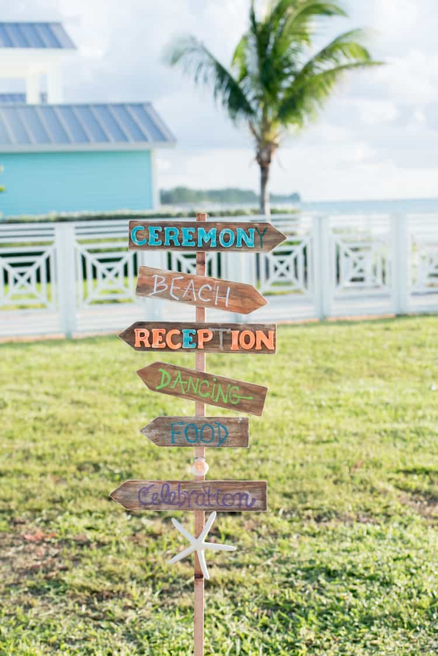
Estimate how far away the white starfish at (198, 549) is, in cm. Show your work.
Edges: (171, 519), (208, 580)
Real span ≈ 27.0 cm
Apparent span = √((208 − 171)² + (580 − 519)²) = 71 px
Focal length ≈ 810 px
Distance = focal length × real span / apparent span = 810 × 27.0 / 71 = 308.0 cm
